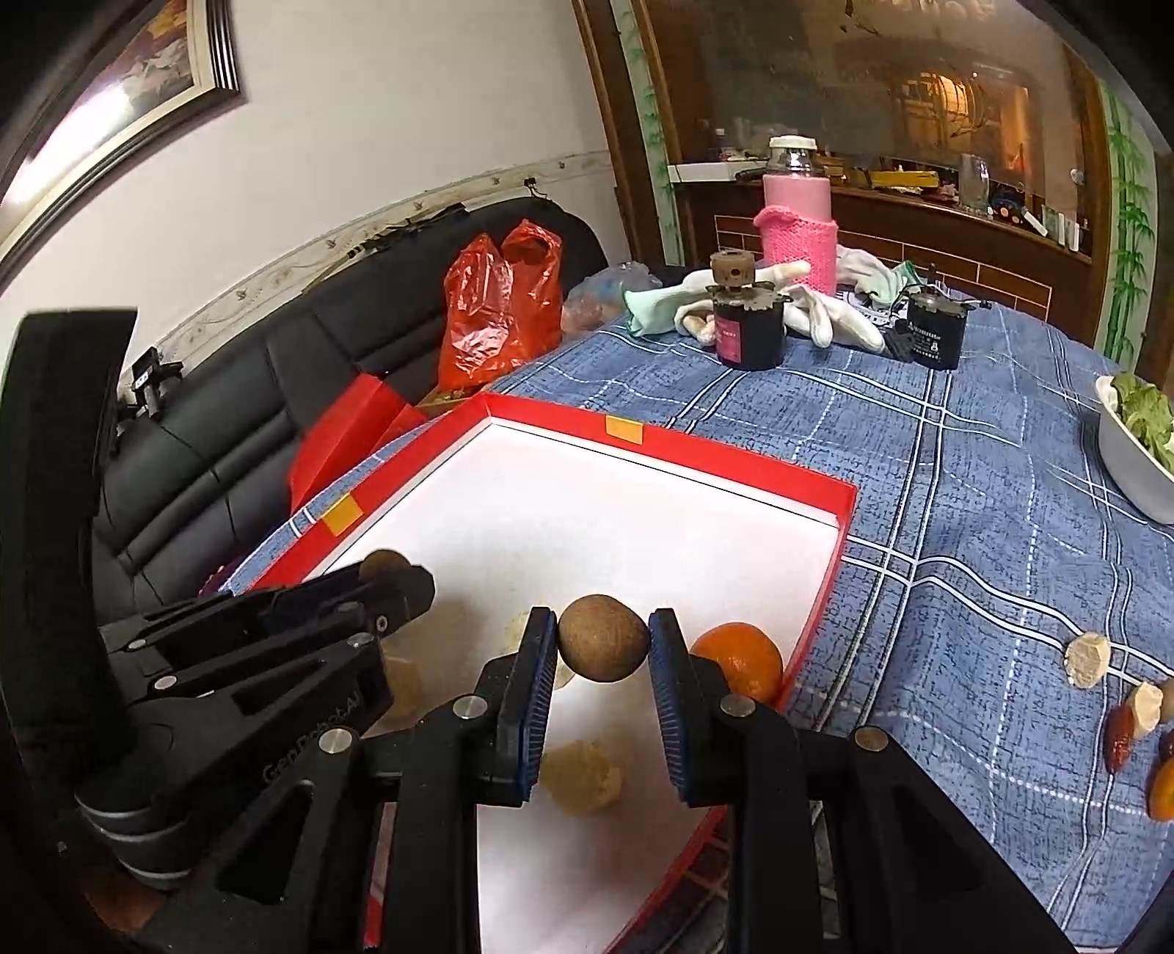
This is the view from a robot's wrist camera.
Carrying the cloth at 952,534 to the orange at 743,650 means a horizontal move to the left in the frame.
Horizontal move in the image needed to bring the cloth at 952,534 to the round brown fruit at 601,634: left.
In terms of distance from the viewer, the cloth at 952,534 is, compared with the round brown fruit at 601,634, farther.
